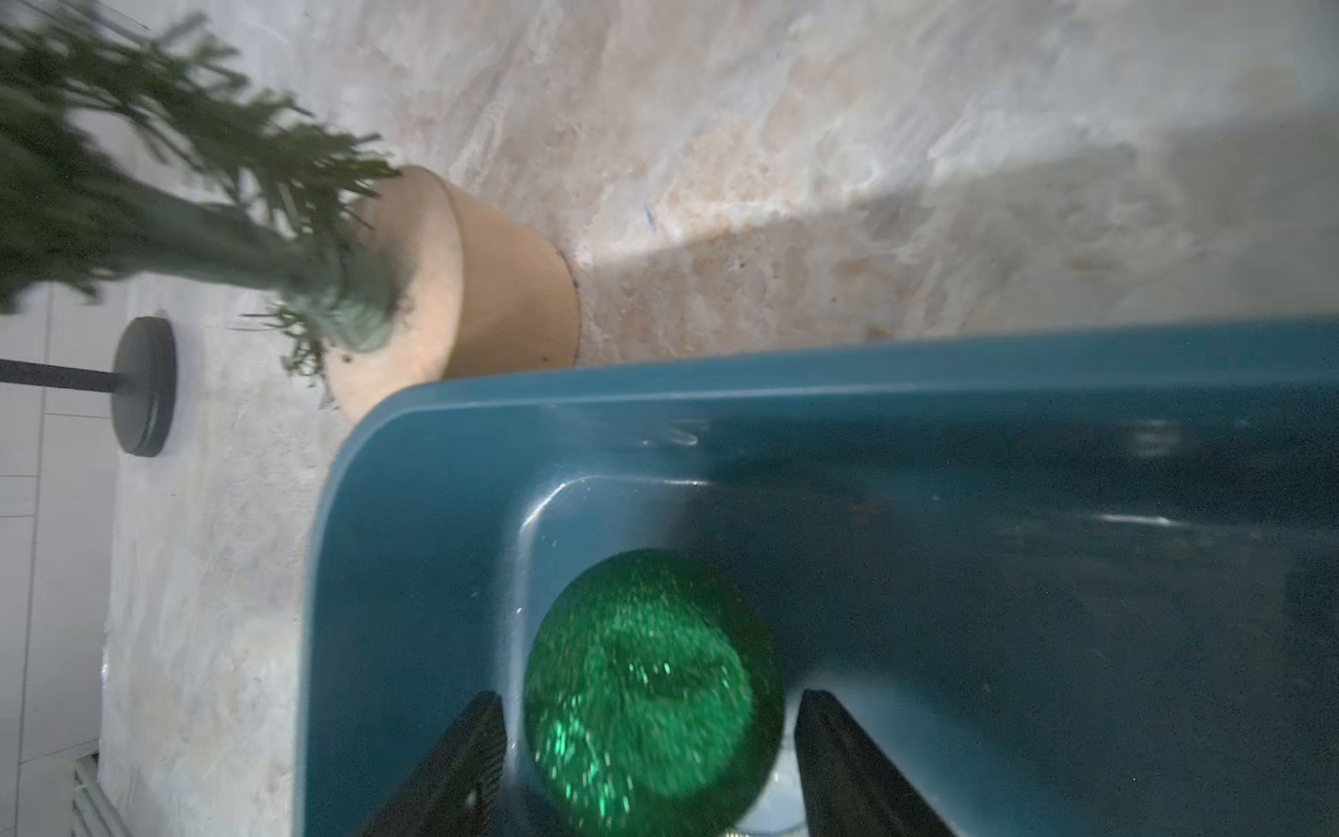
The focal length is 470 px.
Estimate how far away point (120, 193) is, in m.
0.093
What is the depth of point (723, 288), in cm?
13.8
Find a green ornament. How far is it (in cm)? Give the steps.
Position in the image: (653, 672)
Edges: (524, 693), (782, 693)
Span in pixels = 782 - 524 = 258 px
Real span ≈ 5.2 cm
Distance = focal length * real span / span in pixels = 470 * 5.2 / 258 = 9.5 cm
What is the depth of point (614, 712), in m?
0.087
